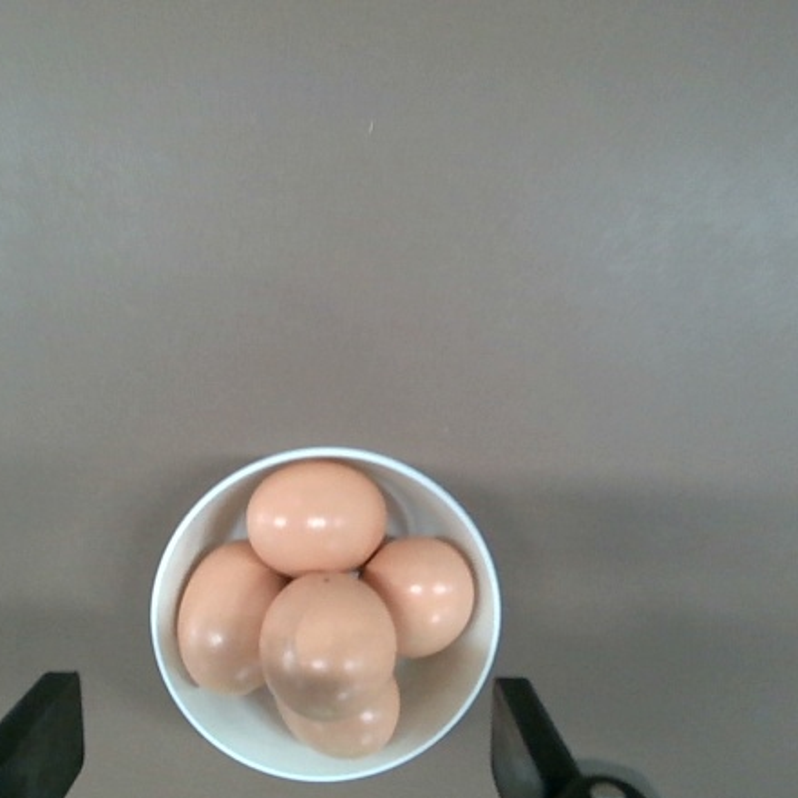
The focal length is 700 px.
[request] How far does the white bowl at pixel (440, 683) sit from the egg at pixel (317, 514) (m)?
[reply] about 0.080 metres
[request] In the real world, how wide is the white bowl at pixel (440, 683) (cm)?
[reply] about 11.9 centimetres
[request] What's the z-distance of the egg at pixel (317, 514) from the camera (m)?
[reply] about 0.233 metres
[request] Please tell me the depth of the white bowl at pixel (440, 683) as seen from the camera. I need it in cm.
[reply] about 25.3 centimetres
